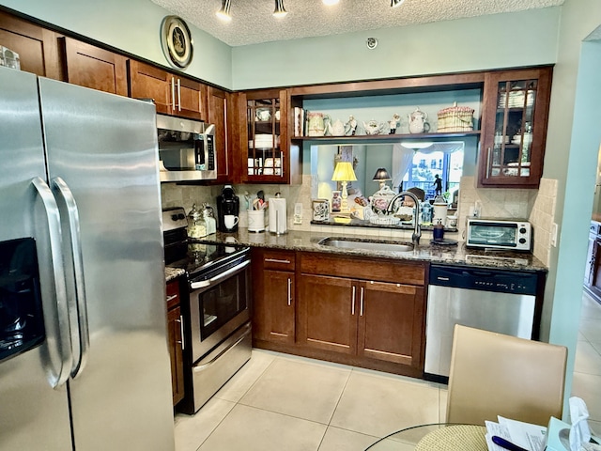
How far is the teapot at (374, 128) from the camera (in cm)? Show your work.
Edge pixels: (363, 125), (382, 125)
Real size ≈ 15.9 cm
Size in pixels = 382 − 363 = 19 px
Focal length ≈ 370 px
Depth = focal length × real size ÷ size in pixels = 370 × 15.9 ÷ 19 = 309.6 cm
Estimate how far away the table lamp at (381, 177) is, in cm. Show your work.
Edge pixels: (379, 168), (390, 182)
Real size ≈ 16.0 cm
Size in pixels = √((390 − 379)² + (182 − 168)²) = 18 px
Depth = focal length × real size ÷ size in pixels = 370 × 16.0 ÷ 18 = 328.9 cm
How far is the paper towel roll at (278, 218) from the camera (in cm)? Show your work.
Edge pixels: (277, 197), (278, 234)
Real size ≈ 33.1 cm
Size in pixels = √((278 − 277)² + (234 − 197)²) = 37 px
Depth = focal length × real size ÷ size in pixels = 370 × 33.1 ÷ 37 = 331.0 cm
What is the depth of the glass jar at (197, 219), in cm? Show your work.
Edge pixels: (196, 204), (195, 238)
Real size ≈ 29.3 cm
Size in pixels = √((196 − 195)² + (238 − 204)²) = 34 px
Depth = focal length × real size ÷ size in pixels = 370 × 29.3 ÷ 34 = 318.9 cm
